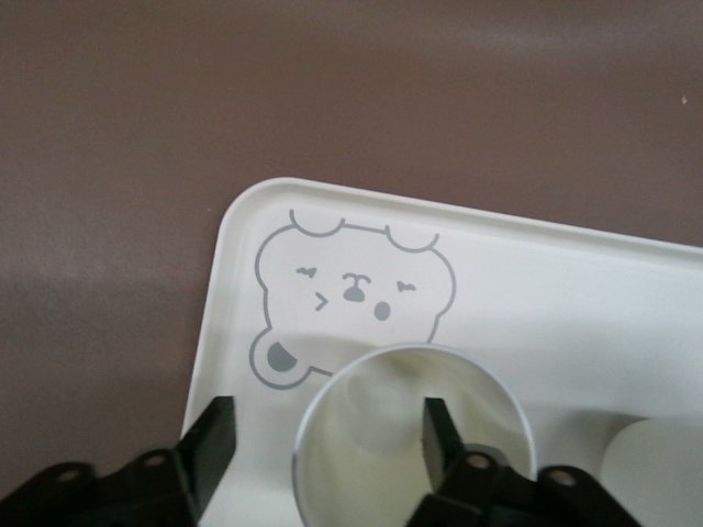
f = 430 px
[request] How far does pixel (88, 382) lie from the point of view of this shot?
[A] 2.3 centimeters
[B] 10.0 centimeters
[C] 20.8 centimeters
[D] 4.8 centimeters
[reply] C
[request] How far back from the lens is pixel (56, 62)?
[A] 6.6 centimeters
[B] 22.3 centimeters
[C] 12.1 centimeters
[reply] B
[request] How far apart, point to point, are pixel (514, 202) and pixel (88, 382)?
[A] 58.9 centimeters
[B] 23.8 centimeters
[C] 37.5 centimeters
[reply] B
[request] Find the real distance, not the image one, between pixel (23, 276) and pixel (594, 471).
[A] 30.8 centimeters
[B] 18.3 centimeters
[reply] A
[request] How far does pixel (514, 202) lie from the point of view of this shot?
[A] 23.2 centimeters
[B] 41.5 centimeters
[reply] A
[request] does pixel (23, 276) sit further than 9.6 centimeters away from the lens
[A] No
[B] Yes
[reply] B
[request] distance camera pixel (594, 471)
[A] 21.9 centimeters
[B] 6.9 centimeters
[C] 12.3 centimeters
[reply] A
